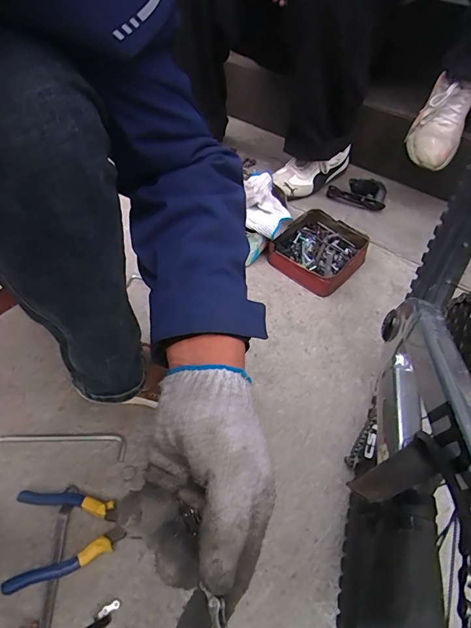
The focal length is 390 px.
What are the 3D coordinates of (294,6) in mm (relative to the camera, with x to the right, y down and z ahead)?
(113, -586, 738)

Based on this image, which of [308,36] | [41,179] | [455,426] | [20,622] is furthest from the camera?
[308,36]

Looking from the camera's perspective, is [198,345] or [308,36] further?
[308,36]

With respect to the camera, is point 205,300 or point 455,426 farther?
point 205,300

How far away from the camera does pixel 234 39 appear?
2.710ft

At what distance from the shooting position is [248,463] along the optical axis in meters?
0.234

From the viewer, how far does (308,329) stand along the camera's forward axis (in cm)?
70.1

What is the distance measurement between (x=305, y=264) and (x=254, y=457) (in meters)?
0.573

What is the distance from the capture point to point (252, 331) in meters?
0.291

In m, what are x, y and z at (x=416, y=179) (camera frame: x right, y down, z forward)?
(0.431, -0.319, 0.921)

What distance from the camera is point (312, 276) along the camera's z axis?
724mm

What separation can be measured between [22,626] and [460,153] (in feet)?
3.377

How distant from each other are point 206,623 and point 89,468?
395mm

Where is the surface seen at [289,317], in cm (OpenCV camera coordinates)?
(9.9, 0.7, 71.3)

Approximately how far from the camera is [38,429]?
1.926ft

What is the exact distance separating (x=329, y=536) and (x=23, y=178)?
52.2 cm

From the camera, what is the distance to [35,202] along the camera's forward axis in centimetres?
24.7

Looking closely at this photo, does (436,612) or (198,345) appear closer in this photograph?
(436,612)

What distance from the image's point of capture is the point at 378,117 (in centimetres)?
86.9

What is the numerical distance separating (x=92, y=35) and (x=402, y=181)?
914mm

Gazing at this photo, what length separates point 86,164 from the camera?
250 millimetres

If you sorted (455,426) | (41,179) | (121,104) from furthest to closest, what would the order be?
(121,104), (41,179), (455,426)

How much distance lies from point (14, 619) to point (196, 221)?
504mm
